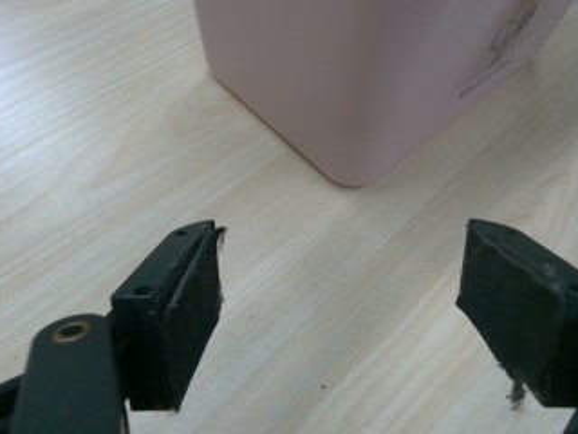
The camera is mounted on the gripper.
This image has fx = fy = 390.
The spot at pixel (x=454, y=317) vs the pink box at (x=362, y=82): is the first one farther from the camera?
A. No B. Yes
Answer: B. Yes
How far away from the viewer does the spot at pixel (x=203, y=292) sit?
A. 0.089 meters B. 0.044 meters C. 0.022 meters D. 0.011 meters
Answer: A. 0.089 meters
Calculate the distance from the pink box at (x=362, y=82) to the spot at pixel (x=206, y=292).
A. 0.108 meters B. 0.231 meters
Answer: A. 0.108 meters
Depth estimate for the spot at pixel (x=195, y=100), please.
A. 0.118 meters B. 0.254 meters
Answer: B. 0.254 meters
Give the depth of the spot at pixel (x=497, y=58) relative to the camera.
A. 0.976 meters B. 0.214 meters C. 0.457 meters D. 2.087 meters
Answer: B. 0.214 meters
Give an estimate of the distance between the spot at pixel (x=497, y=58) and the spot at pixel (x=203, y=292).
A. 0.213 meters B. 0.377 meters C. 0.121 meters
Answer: A. 0.213 meters
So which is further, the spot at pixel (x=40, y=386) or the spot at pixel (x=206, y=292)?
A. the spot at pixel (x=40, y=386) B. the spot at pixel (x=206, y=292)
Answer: B. the spot at pixel (x=206, y=292)
